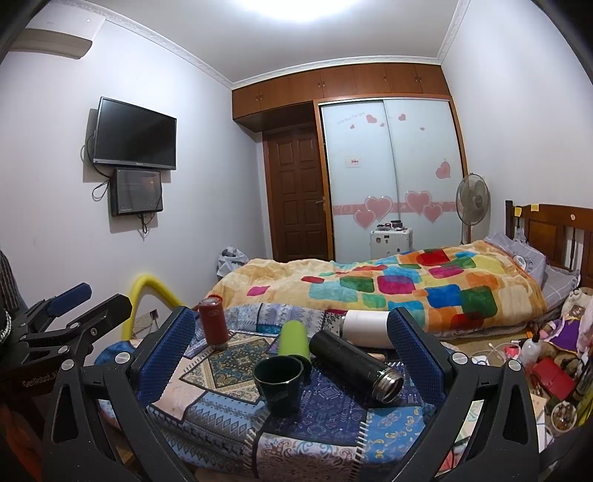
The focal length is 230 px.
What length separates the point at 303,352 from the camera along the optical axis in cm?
38.4

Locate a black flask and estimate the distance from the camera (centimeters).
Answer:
[354,363], 33.0 centimeters

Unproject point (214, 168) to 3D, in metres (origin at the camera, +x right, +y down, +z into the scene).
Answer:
(-0.764, -0.770, 2.116)

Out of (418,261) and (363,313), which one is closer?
(363,313)

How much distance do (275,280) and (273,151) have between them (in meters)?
2.457

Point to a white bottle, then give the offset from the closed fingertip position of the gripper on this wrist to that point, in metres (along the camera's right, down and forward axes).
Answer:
[365, 326], offset (0.153, 0.130, 0.304)

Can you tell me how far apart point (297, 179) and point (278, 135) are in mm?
709

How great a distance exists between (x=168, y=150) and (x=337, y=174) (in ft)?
5.260

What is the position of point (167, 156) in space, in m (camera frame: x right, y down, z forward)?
(-0.894, -0.652, 1.406)

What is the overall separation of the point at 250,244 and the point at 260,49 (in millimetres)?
2265

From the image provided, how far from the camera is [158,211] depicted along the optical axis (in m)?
1.368

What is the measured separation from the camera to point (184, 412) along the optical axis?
0.281 m

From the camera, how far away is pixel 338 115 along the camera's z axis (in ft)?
6.899

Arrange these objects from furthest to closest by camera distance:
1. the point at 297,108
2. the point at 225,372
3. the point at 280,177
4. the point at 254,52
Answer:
the point at 280,177
the point at 297,108
the point at 254,52
the point at 225,372

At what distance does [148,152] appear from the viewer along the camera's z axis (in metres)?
1.233

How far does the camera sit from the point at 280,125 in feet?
9.200

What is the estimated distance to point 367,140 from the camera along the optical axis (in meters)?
2.060

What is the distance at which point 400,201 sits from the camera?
2.052m

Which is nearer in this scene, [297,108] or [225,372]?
[225,372]
